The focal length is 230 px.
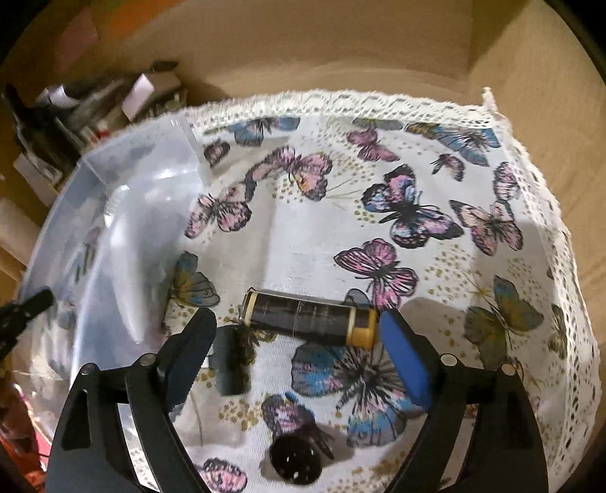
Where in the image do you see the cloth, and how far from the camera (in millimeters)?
(436, 182), 169 millimeters

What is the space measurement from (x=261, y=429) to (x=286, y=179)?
0.187m

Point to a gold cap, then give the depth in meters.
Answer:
[362, 333], 0.119 meters

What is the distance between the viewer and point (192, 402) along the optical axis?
0.116 m

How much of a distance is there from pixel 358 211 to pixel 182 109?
0.285m

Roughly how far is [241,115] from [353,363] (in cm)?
27.5

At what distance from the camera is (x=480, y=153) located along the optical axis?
0.575 ft

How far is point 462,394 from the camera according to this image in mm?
49

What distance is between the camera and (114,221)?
0.156 m

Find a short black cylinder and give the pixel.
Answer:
[229, 364]

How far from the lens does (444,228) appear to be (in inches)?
5.89

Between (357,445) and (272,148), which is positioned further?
(272,148)

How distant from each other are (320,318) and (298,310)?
0.014 m

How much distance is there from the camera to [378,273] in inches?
5.64

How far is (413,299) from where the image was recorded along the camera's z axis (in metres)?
0.131

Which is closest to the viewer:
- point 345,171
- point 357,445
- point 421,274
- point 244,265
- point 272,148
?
point 357,445

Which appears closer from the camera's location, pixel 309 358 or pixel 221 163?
pixel 309 358

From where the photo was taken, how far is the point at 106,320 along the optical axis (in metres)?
0.153

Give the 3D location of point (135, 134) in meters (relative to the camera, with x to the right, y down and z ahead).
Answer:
(-0.149, -0.108, 0.157)

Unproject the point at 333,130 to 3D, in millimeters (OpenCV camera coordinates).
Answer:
(37, -124, 214)
